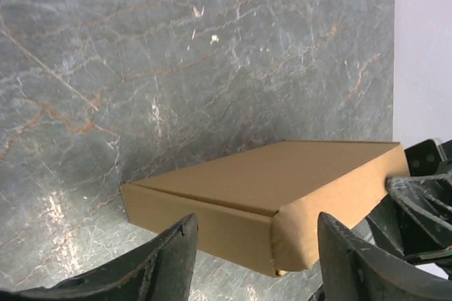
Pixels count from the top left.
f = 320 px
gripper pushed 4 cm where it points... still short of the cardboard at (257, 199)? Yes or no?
No
